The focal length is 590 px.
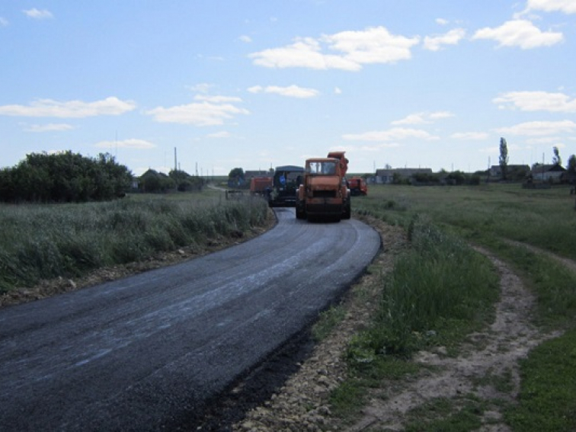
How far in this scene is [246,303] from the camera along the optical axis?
10.0 meters

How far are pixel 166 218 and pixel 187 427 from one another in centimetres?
1434

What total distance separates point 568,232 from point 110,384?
18.1 metres

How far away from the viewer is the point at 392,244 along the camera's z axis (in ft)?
62.8

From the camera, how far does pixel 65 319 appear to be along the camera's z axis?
878cm

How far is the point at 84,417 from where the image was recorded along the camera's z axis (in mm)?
5238

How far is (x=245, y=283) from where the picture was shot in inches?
464

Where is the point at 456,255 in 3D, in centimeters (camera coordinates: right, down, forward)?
(373, 88, 1303)

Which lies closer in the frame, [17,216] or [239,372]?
[239,372]

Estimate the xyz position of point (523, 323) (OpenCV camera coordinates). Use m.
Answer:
(3.70, 1.69, 9.28)

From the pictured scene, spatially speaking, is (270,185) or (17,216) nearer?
(17,216)

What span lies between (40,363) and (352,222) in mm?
22893

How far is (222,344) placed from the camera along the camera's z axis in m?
7.57

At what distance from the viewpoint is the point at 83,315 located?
9015 millimetres

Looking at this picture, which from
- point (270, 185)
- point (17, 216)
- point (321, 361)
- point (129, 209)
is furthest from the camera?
point (270, 185)

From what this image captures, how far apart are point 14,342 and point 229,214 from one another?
51.2ft

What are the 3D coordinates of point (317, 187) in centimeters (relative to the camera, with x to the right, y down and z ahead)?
(142, -140, 2860)

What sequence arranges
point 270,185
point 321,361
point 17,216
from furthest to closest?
point 270,185
point 17,216
point 321,361

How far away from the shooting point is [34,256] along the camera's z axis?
39.9ft

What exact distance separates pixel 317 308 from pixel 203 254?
7.41 meters

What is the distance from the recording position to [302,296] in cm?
1071

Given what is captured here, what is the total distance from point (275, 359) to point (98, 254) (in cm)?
755
